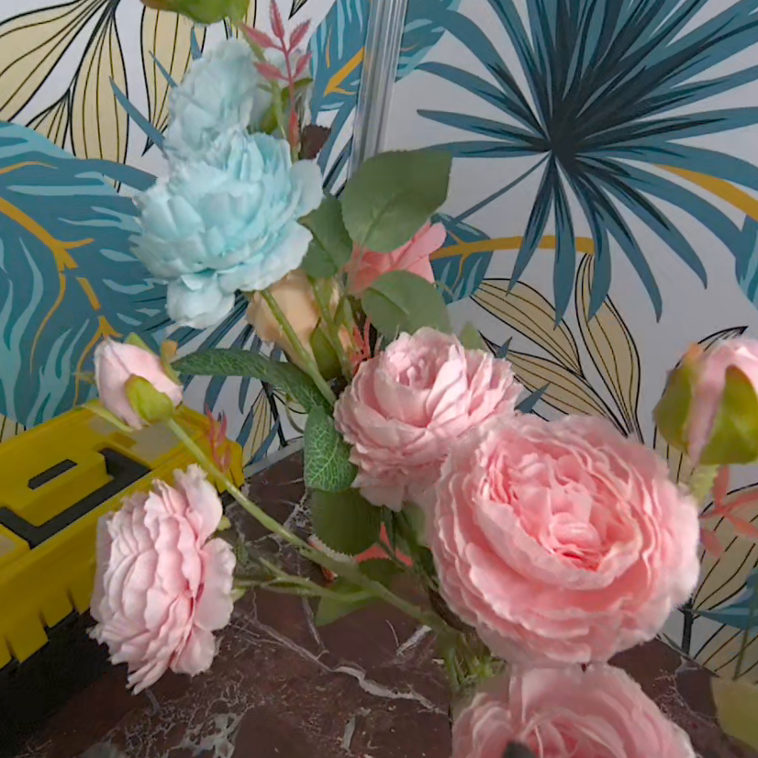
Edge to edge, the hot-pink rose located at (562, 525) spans 7 cm.
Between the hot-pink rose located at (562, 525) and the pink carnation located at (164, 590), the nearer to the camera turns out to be the hot-pink rose.
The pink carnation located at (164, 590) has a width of 5 cm.
